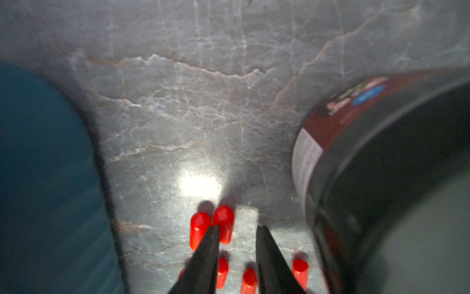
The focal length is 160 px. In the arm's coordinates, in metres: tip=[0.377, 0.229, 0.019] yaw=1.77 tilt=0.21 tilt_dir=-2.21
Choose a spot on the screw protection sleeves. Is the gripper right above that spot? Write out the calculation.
Screw protection sleeves: pixel (223, 221)
Where the gripper would land: (238, 227)
Gap right in the picture ≈ -0.009 m
Gap up in the picture ≈ 0.007 m
Picture right, in the arm's axes = (cos(yaw), sin(yaw)) = (cos(1.77), sin(1.77)) = (-0.198, 0.980)
Picture up, in the arm's axes = (-sin(yaw), cos(yaw)) = (-0.980, -0.198)
Move = gap right × picture right + gap up × picture up = -0.009 × (-0.198, 0.980) + 0.007 × (-0.980, -0.198) = (-0.005, -0.010) m
New position = tip + move = (0.377, 0.229) + (-0.005, -0.010) = (0.372, 0.219) m
Distance to move = √((-0.005)² + (-0.010)²) = 0.011 m
Lined up (within 0.02 m)? 0.011 < 0.02, so yes
